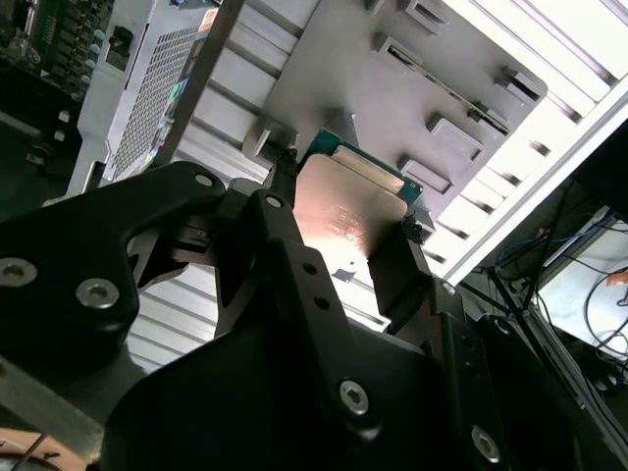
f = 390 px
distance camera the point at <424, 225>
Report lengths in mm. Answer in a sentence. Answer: From the lens, the point at <424, 225> is about 387 mm away.
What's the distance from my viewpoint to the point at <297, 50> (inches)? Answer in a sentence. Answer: The point at <297, 50> sits 13.4 in from the camera.
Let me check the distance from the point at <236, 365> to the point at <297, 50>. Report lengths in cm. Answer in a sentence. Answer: Going straight from the point at <236, 365> to the point at <297, 50> covers 33.0 cm.
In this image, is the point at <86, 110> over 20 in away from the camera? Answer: nope
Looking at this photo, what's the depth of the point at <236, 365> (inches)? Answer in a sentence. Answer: The estimated depth of the point at <236, 365> from the camera is 2.6 in.
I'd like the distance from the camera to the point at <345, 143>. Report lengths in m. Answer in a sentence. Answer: The point at <345, 143> is at a depth of 0.134 m.
